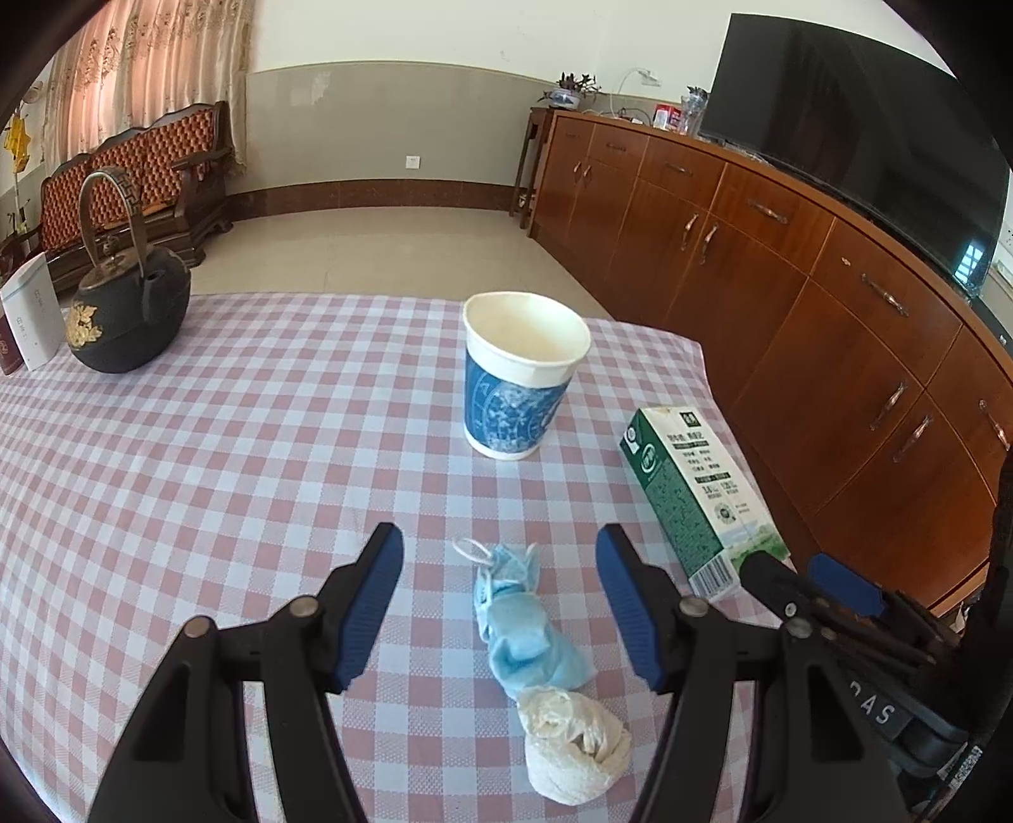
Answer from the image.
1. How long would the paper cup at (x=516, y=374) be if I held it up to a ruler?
9.8 centimeters.
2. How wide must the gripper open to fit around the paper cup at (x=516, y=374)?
Looks like 5.7 centimeters.
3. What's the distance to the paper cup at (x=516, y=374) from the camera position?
The depth is 18.2 centimeters.
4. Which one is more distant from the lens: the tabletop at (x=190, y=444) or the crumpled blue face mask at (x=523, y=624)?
That would be the tabletop.
